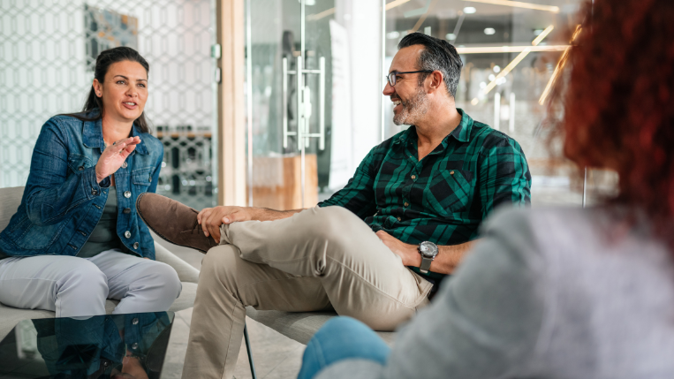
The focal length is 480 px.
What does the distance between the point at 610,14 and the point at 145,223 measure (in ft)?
5.11

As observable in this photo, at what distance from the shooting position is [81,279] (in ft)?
4.65

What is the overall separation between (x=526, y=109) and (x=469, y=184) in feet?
7.56

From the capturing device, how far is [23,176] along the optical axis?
4012 millimetres

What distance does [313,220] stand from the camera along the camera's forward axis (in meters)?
1.14

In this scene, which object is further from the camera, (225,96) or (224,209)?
(225,96)

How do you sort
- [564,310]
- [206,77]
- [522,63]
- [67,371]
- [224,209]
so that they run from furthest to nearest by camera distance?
[206,77] → [522,63] → [224,209] → [67,371] → [564,310]

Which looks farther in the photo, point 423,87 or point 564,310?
point 423,87

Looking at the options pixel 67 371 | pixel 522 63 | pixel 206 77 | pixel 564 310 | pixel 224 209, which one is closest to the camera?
pixel 564 310

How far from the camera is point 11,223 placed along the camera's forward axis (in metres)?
1.62

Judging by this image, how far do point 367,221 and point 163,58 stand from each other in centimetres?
313

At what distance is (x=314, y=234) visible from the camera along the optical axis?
1132 mm

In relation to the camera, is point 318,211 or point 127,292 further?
point 127,292

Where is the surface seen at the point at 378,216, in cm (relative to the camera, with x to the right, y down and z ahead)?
(14, 9, 165)

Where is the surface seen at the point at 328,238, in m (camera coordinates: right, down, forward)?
(-0.02, 0.12, 1.13)

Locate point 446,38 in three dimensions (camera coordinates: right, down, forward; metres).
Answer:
(0.75, -1.04, 3.32)

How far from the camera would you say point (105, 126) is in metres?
1.79

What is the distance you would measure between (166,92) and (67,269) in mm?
2996

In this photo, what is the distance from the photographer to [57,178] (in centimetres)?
162

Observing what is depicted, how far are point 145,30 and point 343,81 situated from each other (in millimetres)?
1870

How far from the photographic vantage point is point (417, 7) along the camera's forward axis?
325 centimetres

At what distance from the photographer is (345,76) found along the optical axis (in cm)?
338

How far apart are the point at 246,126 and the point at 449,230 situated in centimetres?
250
